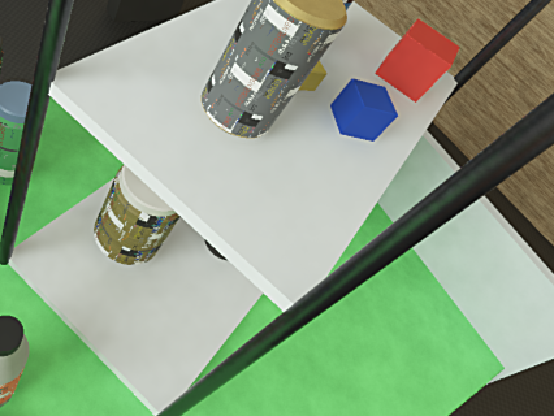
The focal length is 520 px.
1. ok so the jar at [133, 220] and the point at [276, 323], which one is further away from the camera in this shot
the jar at [133, 220]
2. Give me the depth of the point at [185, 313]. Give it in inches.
24.9 in
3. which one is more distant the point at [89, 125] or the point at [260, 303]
the point at [260, 303]
